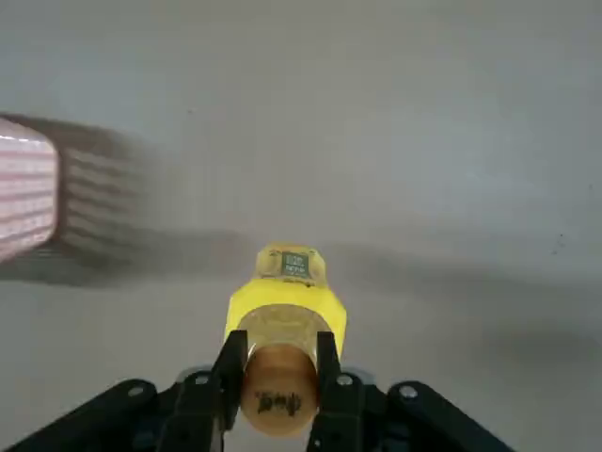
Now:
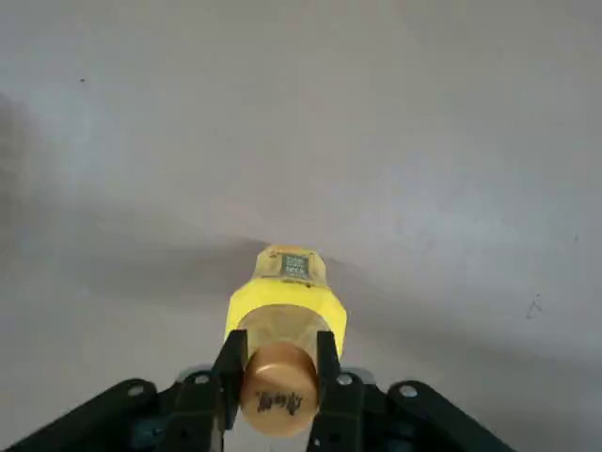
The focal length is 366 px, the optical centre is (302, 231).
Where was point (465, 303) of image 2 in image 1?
[502, 250]
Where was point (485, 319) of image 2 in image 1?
[519, 260]
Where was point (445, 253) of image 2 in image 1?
[484, 213]
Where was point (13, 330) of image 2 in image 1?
[164, 311]
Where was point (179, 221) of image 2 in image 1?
[276, 214]
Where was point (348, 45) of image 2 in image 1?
[394, 53]
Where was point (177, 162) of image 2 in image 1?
[269, 168]
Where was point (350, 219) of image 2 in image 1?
[408, 196]
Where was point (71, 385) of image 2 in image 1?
[212, 346]
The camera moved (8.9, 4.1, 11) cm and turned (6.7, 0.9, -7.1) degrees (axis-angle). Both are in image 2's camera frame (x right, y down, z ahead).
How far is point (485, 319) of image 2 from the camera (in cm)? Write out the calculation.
Same point in image 1: (519, 260)
Lens distortion: small
With the camera's turn undone = (519, 260) rotated by (-6.7, -0.9, 7.1) degrees = (508, 330)
Parallax in x = 508 - 485 = 23 px
Pixels from centre = 508 - 302 = 206 px
Depth = (focal length * move right - pixels from centre * move ahead) / parallax = (366 * 8.9 - 206 * 11) / 23 = (3257.4 - 2266) / 23 = 991.4 / 23 = 43.1 cm
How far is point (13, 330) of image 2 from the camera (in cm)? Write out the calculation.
Same point in image 1: (164, 311)
Lens distortion: small
With the camera's turn undone = (164, 311) rotated by (-6.7, -0.9, 7.1) degrees = (141, 339)
Parallax in x = 141 - 13 = 128 px
Pixels from centre = 141 - 302 = -161 px
Depth = (focal length * move right - pixels from centre * move ahead) / parallax = (366 * 8.9 - (-161) * 11) / 128 = (3257.4 - (-1771)) / 128 = 5028.4 / 128 = 39.3 cm
